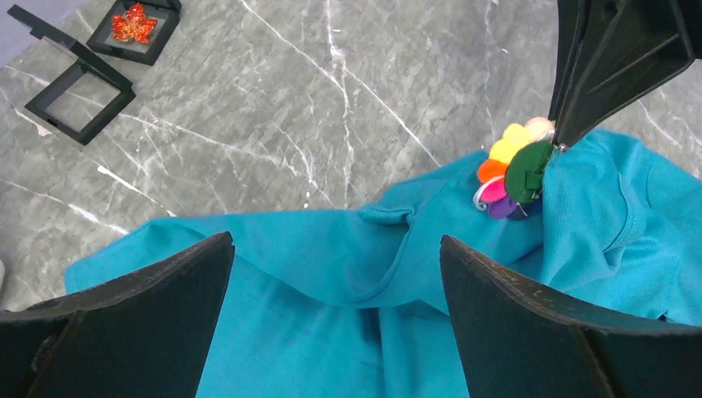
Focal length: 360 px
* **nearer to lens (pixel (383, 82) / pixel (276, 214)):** pixel (276, 214)
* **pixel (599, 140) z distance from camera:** 33.9 centimetres
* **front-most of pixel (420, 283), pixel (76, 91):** pixel (420, 283)
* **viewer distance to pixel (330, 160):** 33.6 centimetres
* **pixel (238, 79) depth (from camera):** 36.5 centimetres
